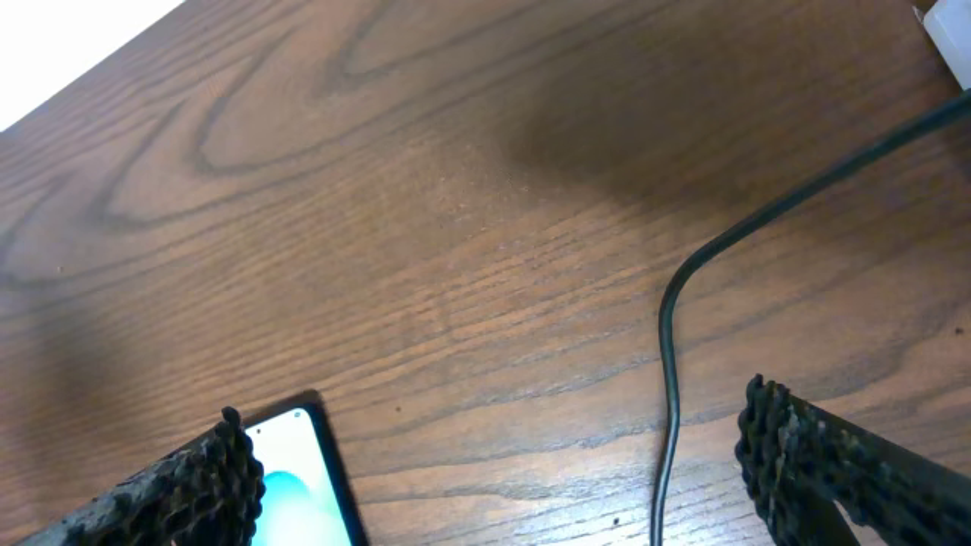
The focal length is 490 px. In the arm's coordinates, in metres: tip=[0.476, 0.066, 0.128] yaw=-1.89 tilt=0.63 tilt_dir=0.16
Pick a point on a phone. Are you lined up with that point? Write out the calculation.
Phone: pixel (308, 516)
Spot straight below the gripper: (578, 384)
Offset right in the picture ≈ -0.136 m
Offset up in the picture ≈ -0.071 m
Picture right, in the arm's axes = (cos(yaw), sin(yaw)) = (cos(-1.89), sin(-1.89)) = (-0.314, -0.949)
Picture up, in the arm's axes = (-sin(yaw), cos(yaw)) = (0.949, -0.314)
Move = offset right × picture right + offset up × picture up = -0.136 × (-0.314, -0.949) + (-0.071) × (0.949, -0.314) = (-0.025, 0.151) m
Target = tip + move = (0.476, 0.066) + (-0.025, 0.151) = (0.451, 0.217) m
Distance to move = √((-0.025)² + 0.151²) = 0.153 m
Lined up (within 0.02 m)? 0.153 ≥ 0.02, so no
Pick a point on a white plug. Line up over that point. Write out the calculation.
White plug: pixel (949, 43)
Spot straight below the gripper: (578, 384)
Offset right in the picture ≈ 0.143 m
Offset up in the picture ≈ 0.132 m
Picture right, in the arm's axes = (cos(yaw), sin(yaw)) = (cos(-1.89), sin(-1.89)) = (-0.314, -0.949)
Picture up, in the arm's axes = (-sin(yaw), cos(yaw)) = (0.949, -0.314)
Move = offset right × picture right + offset up × picture up = 0.143 × (-0.314, -0.949) + 0.132 × (0.949, -0.314) = (0.080, -0.177) m
Target = tip + move = (0.476, 0.066) + (0.080, -0.177) = (0.556, -0.111) m
Distance to move = √(0.080² + (-0.177)²) = 0.194 m
Already lined up (within 0.02 m)? 0.194 ≥ 0.02, so no
